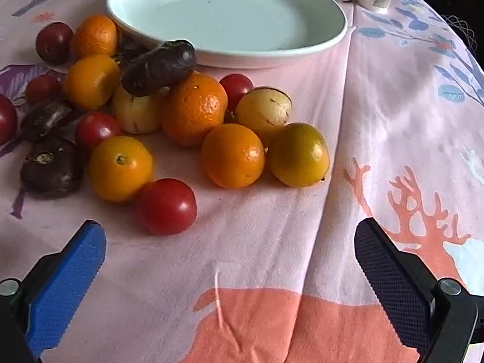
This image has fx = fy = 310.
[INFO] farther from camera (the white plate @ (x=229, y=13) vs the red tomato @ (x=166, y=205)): the white plate
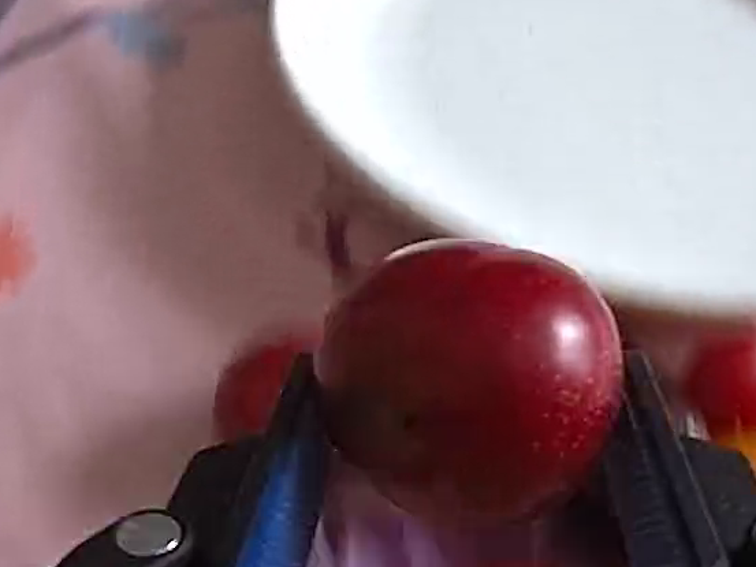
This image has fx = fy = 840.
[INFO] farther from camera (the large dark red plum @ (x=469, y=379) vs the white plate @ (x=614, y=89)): the white plate
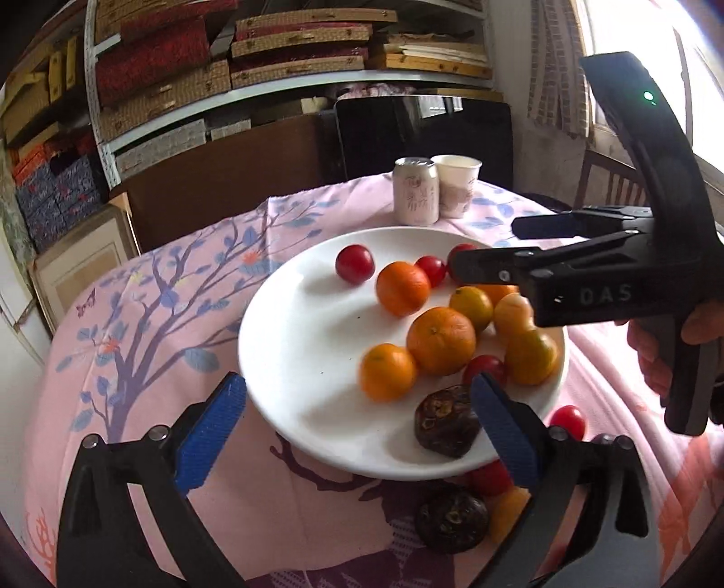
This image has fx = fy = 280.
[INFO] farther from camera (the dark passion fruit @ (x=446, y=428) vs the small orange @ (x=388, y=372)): the small orange
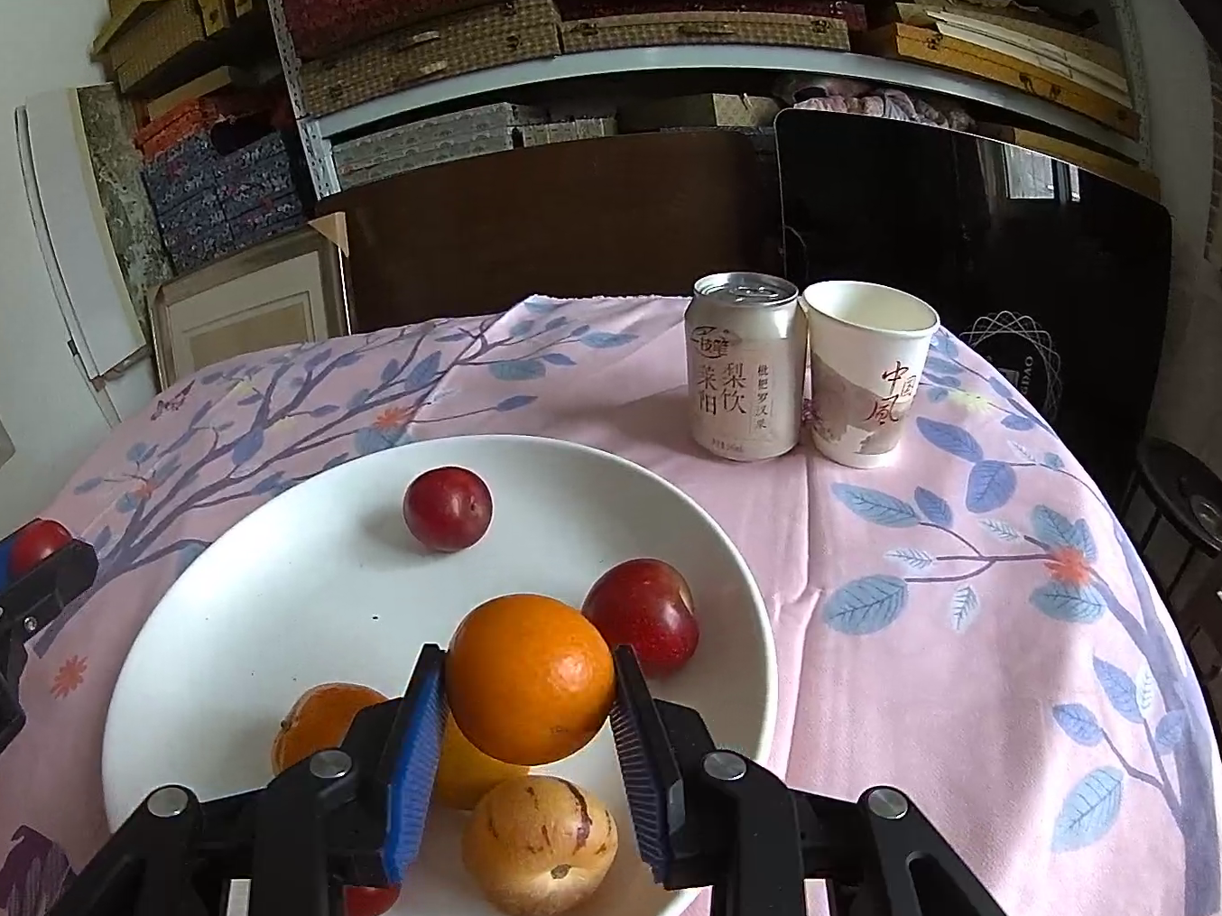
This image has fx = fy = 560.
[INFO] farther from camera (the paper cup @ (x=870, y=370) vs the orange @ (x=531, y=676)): the paper cup
